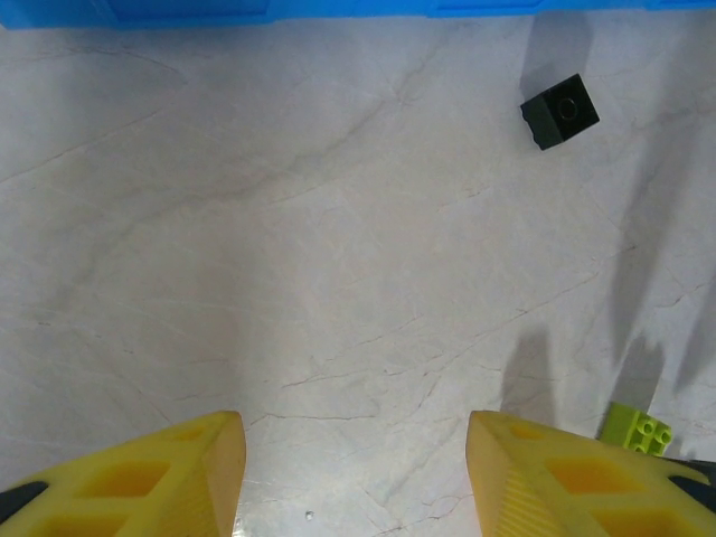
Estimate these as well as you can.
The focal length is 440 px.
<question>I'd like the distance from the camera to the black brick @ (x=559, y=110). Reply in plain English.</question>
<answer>I'd estimate 10.1 inches.</answer>
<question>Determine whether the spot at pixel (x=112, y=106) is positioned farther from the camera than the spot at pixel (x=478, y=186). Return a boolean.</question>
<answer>false</answer>
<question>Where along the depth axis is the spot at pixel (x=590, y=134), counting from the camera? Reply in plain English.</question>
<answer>Depth: 11.4 inches.</answer>
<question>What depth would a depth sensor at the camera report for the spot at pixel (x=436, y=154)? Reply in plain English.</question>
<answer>Its depth is about 10.2 inches.</answer>
